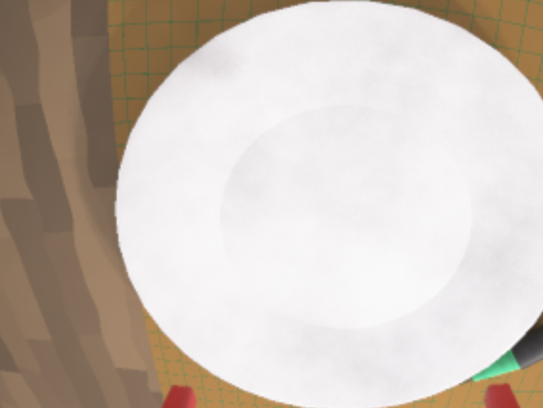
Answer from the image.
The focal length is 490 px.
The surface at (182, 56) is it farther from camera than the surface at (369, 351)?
No
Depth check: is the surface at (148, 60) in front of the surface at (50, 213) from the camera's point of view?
Yes
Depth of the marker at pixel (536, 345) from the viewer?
24.0 centimeters
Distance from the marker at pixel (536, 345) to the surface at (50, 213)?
28.9 centimeters
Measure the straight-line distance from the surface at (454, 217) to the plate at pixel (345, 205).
5.4 centimeters
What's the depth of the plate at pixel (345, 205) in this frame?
23.2 centimeters
